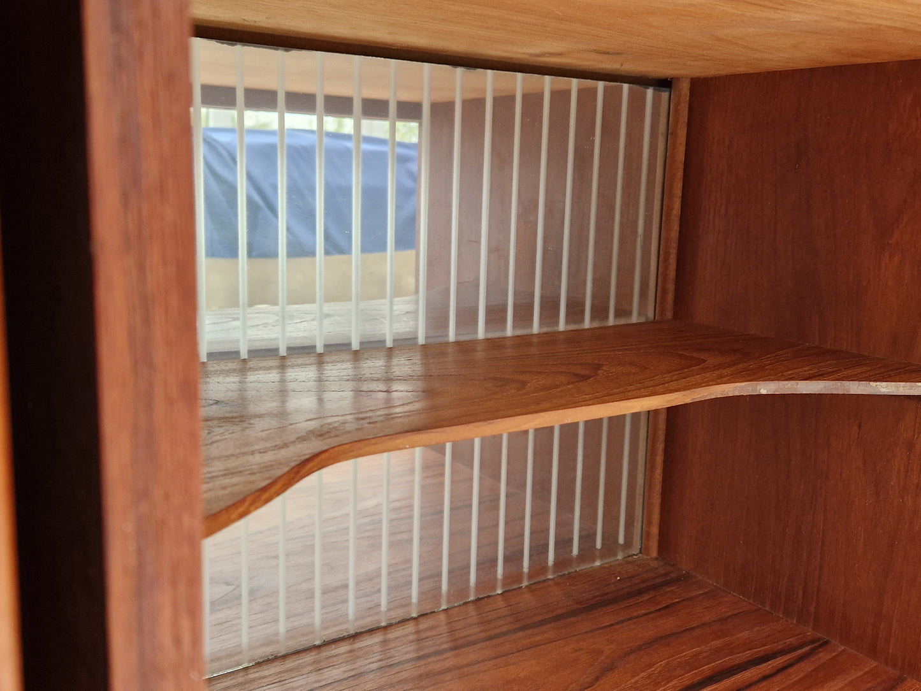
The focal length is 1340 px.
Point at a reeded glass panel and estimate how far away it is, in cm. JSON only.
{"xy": [417, 270], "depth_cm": 90.7}
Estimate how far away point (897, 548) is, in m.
0.942
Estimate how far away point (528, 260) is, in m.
0.964
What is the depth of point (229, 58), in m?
0.812
